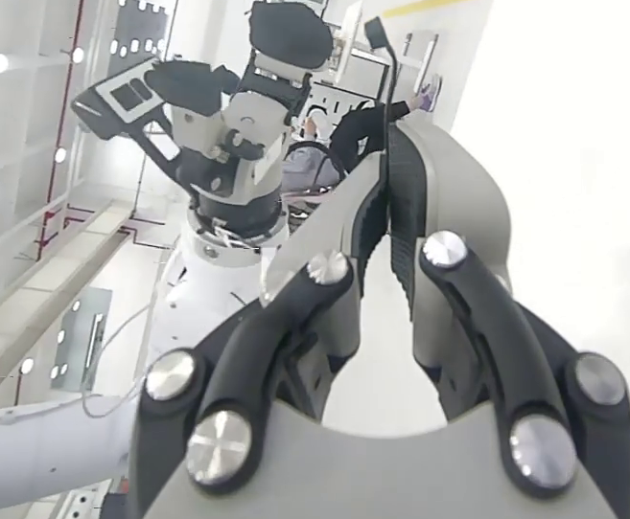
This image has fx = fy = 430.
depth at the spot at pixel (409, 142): 11cm
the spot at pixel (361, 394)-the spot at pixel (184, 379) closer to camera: The spot at pixel (184, 379)
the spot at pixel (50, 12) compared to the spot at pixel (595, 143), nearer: The spot at pixel (595, 143)
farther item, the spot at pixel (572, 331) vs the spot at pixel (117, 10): The spot at pixel (117, 10)
